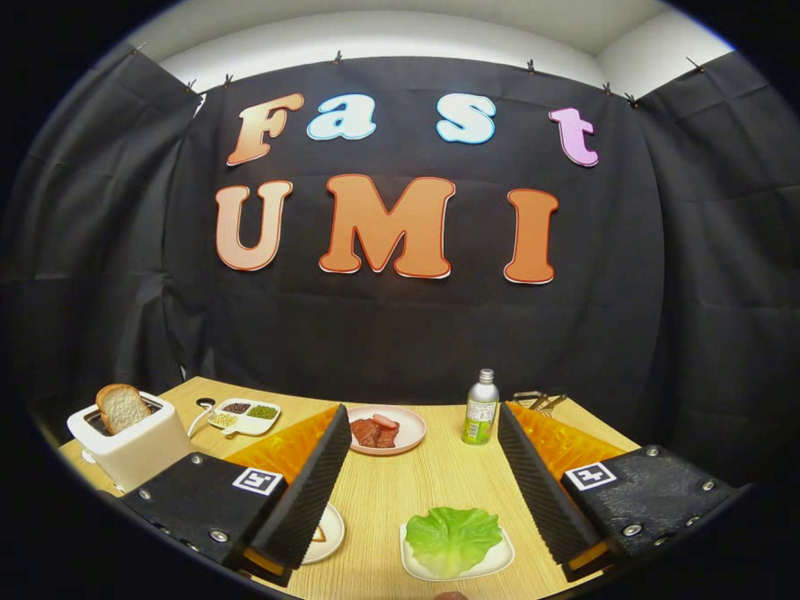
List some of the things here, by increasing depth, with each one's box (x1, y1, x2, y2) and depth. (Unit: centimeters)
1. white divided tray: [207, 398, 281, 436], 48.3 cm
2. green bottle: [462, 368, 499, 445], 51.4 cm
3. red meat slice: [350, 419, 382, 447], 52.7 cm
4. white round plate: [347, 405, 426, 455], 58.5 cm
5. light blue letter: [307, 94, 376, 140], 78.4 cm
6. light blue letter: [435, 93, 496, 145], 78.4 cm
7. orange letter: [320, 174, 455, 278], 79.2 cm
8. orange letter: [226, 93, 303, 166], 79.6 cm
9. purple letter: [549, 108, 598, 167], 80.2 cm
10. orange letter: [504, 189, 558, 285], 81.1 cm
11. orange letter: [215, 181, 292, 271], 81.2 cm

